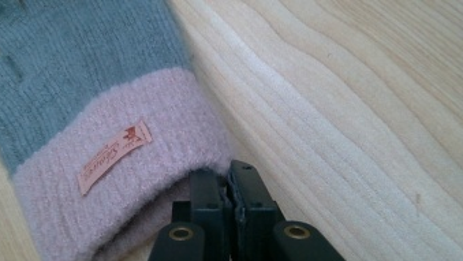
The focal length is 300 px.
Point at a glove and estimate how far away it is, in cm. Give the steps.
Position in the image: (85, 74)
Edge pixels: (1, 155), (187, 60)
Size in the image = √((187 − 1)² + (155 − 60)²) = 209 px
Actual size ≈ 9.6 cm
Depth = focal length × actual size / size in the image = 300 × 9.6 / 209 = 13.8 cm
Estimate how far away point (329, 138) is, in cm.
13.5
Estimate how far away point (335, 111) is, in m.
0.14
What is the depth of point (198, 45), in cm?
15.5
